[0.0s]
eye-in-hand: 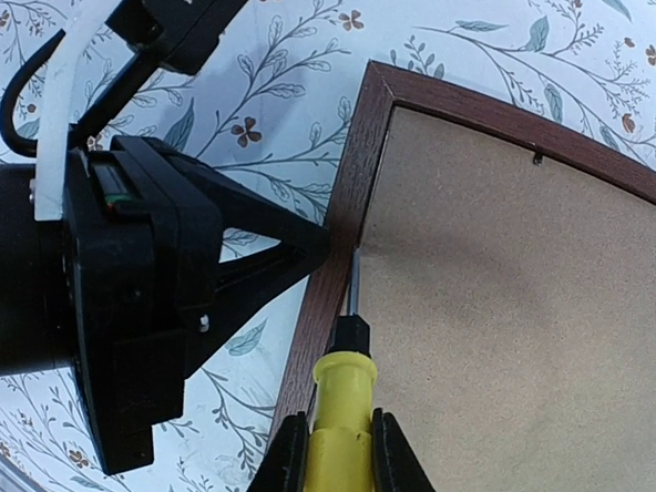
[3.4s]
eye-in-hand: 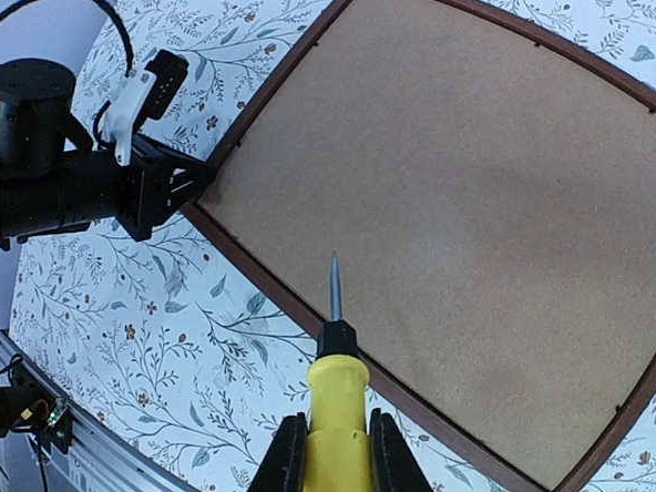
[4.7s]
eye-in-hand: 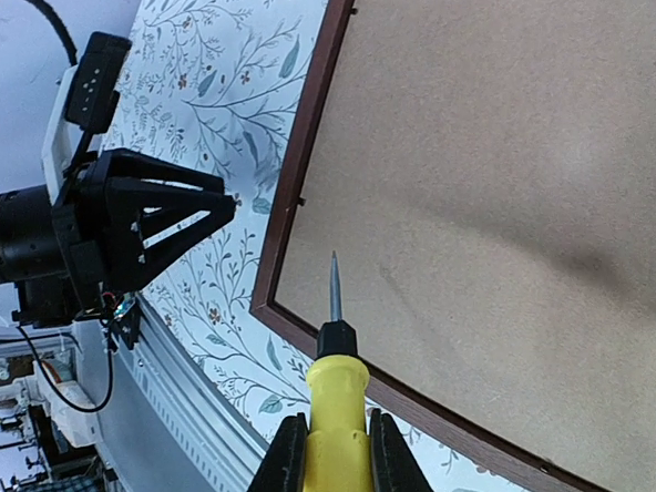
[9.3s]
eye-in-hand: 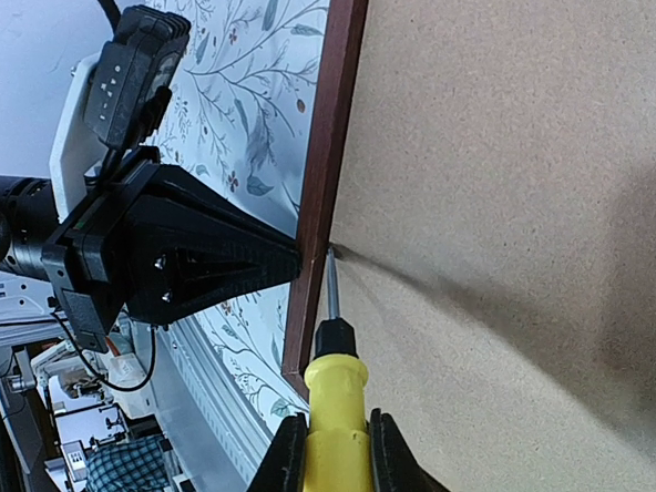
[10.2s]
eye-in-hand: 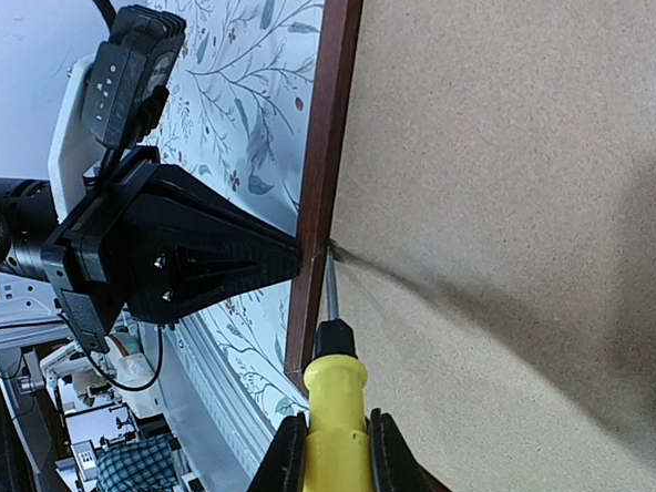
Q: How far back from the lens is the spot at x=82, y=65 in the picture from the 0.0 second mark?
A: ~0.168 m
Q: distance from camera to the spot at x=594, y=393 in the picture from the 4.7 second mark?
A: ~0.137 m
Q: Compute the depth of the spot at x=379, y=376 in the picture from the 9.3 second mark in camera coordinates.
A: ~0.159 m
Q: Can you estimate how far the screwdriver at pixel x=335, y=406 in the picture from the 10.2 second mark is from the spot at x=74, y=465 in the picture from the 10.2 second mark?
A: ~3.924 m
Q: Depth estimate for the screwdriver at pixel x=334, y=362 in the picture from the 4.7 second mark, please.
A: ~0.104 m
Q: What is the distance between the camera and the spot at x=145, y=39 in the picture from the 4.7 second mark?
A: ~0.416 m
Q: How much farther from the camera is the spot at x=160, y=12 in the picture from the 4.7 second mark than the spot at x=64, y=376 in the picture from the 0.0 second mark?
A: 0.210 m
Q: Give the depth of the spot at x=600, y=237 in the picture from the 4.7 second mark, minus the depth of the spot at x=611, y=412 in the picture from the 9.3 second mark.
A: 0.054 m
